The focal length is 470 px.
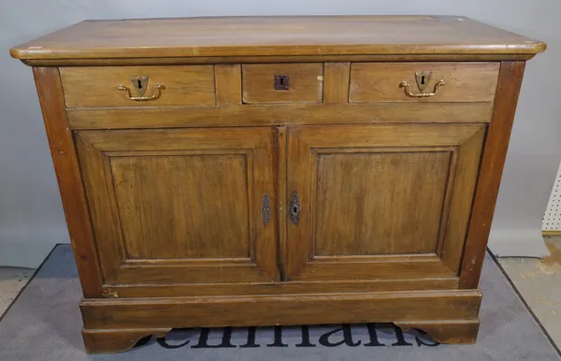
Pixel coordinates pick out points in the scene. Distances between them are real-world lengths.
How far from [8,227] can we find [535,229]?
7.73 ft

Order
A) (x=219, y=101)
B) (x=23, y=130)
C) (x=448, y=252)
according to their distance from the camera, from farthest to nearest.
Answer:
(x=23, y=130), (x=448, y=252), (x=219, y=101)

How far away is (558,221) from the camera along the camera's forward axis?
2184 millimetres

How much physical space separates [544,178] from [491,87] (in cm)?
99

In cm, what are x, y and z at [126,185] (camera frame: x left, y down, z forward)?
(45, 2, 136)

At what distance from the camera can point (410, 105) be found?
1.27m

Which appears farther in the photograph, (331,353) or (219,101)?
(331,353)

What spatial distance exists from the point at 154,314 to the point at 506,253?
5.07 feet

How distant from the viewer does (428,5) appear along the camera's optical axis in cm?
174

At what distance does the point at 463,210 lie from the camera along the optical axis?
142 centimetres

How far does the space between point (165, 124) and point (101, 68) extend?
21 centimetres

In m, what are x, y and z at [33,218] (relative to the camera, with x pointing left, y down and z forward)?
(1.09, 0.17, 2.05)

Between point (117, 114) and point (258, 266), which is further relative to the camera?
point (258, 266)

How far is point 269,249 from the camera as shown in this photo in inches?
57.5

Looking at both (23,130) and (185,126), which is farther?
(23,130)

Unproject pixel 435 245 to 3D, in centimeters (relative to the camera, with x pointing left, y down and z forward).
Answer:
(-49, 21, 148)

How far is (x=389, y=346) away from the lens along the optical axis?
5.23ft

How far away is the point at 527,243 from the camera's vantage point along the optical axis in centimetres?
209

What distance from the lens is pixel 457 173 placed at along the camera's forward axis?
1367 millimetres

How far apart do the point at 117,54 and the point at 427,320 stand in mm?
1265

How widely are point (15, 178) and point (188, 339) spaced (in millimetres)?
1049

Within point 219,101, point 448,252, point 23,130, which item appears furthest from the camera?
point 23,130

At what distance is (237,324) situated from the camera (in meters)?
1.57
